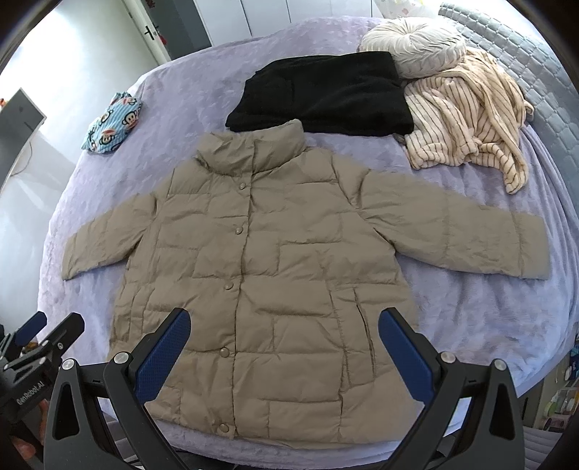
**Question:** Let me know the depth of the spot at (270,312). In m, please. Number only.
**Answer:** 0.301

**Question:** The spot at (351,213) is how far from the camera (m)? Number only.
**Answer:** 0.362

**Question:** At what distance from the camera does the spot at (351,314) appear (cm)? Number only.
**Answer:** 29.0

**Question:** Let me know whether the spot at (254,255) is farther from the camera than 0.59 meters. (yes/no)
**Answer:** No

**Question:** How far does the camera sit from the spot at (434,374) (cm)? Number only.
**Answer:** 5.3

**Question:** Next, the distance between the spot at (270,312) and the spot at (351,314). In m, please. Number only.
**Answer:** 0.116

